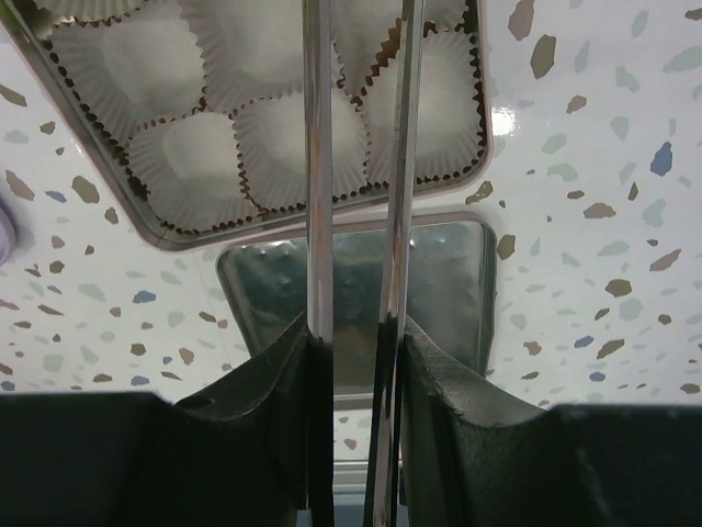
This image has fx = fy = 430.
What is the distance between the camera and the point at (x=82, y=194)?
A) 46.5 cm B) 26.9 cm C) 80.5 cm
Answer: B)
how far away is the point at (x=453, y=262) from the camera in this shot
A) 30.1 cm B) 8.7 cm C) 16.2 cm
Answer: A)
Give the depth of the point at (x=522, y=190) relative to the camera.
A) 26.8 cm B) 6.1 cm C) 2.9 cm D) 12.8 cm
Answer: A)
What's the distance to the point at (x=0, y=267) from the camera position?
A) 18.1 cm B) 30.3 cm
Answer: B)
